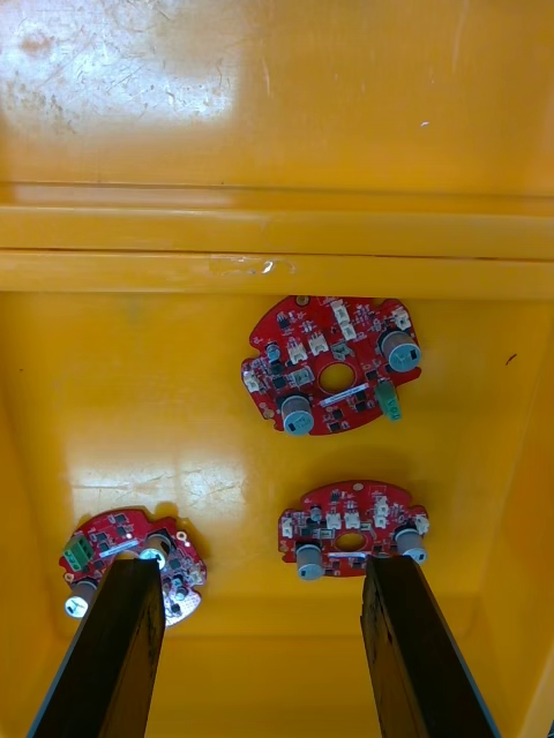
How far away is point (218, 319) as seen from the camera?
0.774 feet

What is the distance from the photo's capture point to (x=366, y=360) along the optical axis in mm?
236

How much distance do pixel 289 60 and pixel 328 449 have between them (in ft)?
0.650

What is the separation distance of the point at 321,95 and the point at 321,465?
0.195 m

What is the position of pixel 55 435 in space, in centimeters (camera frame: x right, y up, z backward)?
(-12.2, -4.5, -26.2)

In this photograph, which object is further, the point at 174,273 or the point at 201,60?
the point at 201,60

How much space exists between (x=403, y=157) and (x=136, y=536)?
0.866 ft

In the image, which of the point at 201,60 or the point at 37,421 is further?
the point at 37,421

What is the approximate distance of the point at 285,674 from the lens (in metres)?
0.307

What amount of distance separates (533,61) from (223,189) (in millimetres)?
146

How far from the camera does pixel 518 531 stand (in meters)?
0.273

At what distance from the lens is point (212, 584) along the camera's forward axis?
307mm

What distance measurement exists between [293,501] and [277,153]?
19.7 cm

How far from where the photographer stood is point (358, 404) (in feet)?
0.826

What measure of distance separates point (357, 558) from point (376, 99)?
0.852 ft

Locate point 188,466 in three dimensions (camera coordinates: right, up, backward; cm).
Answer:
(-4.6, -6.5, -27.1)

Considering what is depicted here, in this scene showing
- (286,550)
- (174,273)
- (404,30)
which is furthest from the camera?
(286,550)

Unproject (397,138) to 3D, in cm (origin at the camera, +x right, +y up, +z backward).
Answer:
(6.0, 10.0, -20.6)

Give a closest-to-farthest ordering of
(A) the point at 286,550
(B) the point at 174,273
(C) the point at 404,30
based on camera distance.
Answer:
(B) the point at 174,273 < (C) the point at 404,30 < (A) the point at 286,550

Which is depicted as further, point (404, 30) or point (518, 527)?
point (518, 527)

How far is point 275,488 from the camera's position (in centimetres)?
27.7

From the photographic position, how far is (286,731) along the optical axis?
28.1cm

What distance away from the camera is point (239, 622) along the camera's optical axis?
32.1cm
